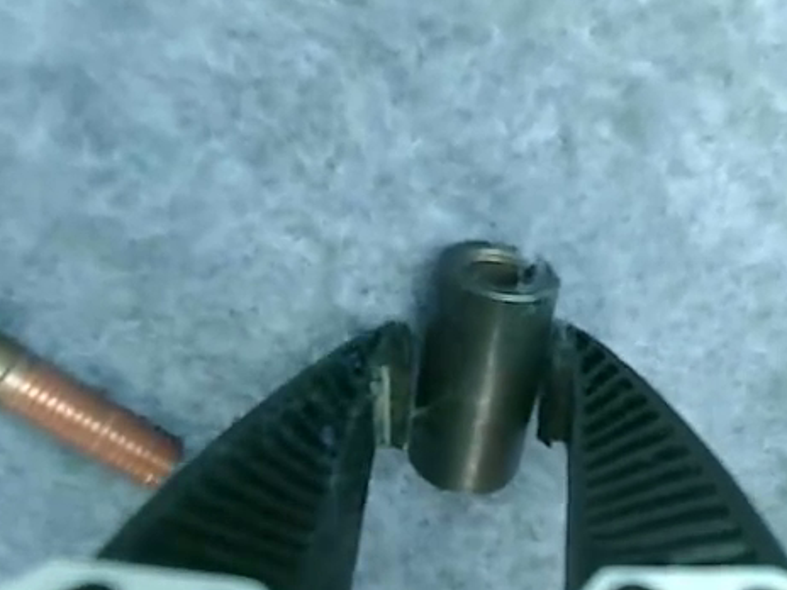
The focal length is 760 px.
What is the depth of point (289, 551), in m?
0.081
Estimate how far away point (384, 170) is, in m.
0.110
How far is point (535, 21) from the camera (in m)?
0.102
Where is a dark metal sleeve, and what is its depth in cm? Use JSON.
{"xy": [482, 343], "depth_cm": 10.5}
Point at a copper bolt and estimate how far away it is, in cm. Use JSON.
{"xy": [34, 395], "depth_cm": 11.7}
